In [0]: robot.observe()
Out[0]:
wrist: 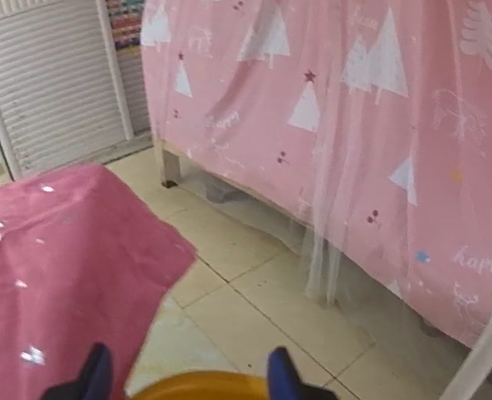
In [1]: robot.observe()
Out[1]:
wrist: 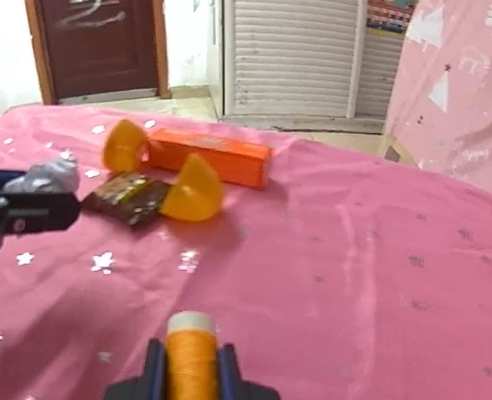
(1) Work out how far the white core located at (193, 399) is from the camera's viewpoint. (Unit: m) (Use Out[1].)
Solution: 0.09 metres
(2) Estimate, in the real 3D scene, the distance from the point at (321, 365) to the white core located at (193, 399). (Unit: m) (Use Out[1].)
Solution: 0.08 metres
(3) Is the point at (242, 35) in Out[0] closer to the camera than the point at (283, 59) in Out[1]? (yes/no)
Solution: yes
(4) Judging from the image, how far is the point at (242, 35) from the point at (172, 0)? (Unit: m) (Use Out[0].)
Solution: 0.42 metres
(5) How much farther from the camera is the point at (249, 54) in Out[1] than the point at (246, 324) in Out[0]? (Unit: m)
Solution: 0.79 metres
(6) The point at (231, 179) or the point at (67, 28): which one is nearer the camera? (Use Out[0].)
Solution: the point at (231, 179)
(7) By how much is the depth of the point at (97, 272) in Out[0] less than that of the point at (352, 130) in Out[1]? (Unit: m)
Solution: 1.97 metres
